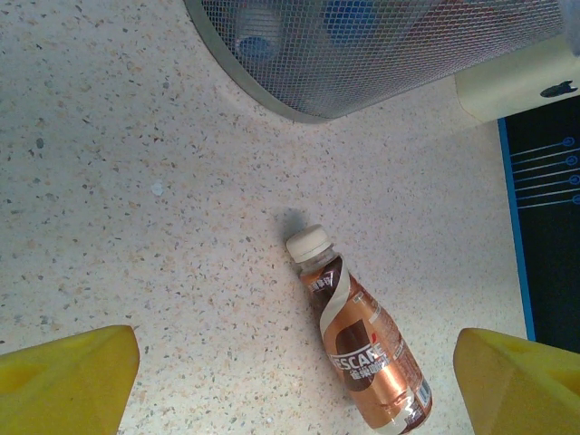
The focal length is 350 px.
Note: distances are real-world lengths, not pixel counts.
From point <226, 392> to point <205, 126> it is 7 inches.
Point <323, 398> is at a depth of 11 inches.
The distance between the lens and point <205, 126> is 10 inches.
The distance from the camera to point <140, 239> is 8 inches.
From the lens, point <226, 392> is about 9 inches away.
